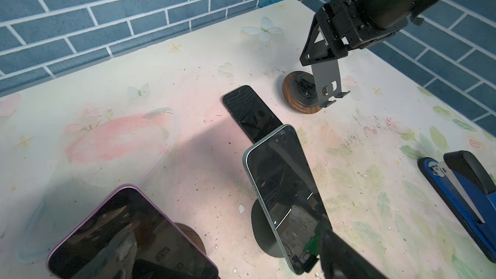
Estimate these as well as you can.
[request] Please report the left/right offset of the green-edged phone at (280, 196) from the gripper. Use a full sentence.
[reply] Measured sideways from the fingers, the position of the green-edged phone at (280, 196) is 5.9 cm right.
[request] Is the purple-edged phone at (128, 239) at a distance of less than 3 cm from the tips of the gripper fingers?
[reply] No.
[request] How far should the end effector advance along its axis to be level with the green-edged phone at (280, 196)? Use a full sentence.
[reply] Projected onto the approach axis, the distance from the fingertips to the green-edged phone at (280, 196) comes to 8.2 cm.
